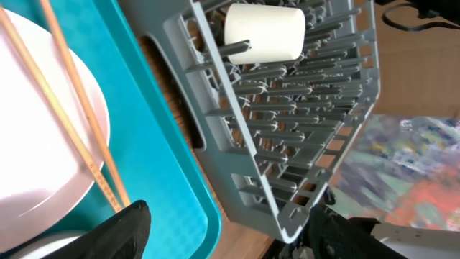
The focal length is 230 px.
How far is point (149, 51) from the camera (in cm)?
27.0
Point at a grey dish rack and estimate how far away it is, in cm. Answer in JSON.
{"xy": [274, 108], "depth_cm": 35.2}
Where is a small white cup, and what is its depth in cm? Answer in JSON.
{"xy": [270, 25], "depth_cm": 26.1}
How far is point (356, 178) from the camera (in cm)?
103.9
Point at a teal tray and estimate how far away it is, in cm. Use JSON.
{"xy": [162, 177], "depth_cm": 29.0}
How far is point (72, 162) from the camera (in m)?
0.21
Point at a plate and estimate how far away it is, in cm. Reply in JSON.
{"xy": [47, 180], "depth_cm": 20.4}
